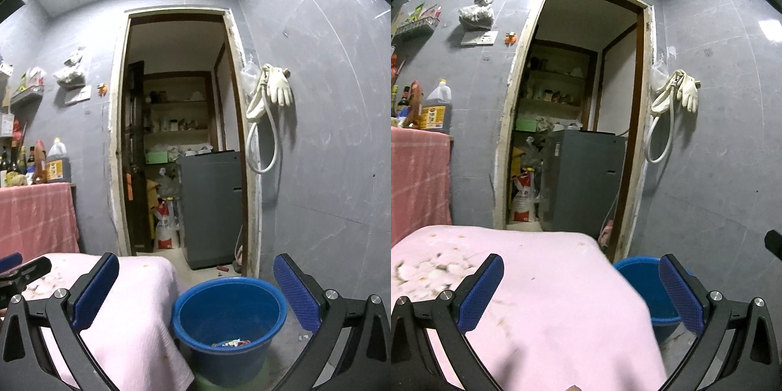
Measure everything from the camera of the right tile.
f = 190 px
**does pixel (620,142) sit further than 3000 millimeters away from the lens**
no

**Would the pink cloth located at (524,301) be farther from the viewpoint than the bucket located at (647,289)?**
no

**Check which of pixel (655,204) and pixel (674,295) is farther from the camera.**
pixel (655,204)

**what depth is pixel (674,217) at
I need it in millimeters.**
885

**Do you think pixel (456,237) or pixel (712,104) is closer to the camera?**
pixel (456,237)

